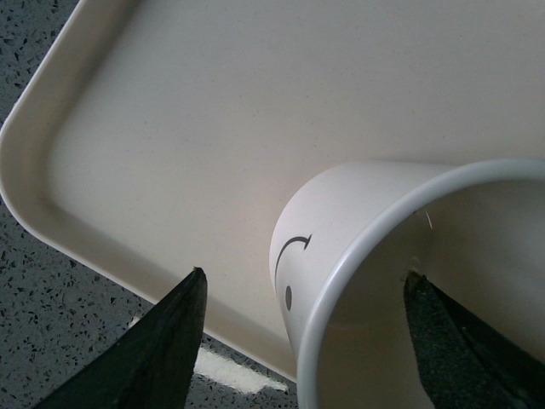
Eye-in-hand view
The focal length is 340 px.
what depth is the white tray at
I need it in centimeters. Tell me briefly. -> The white tray appears at a camera distance of 14.4 centimetres.
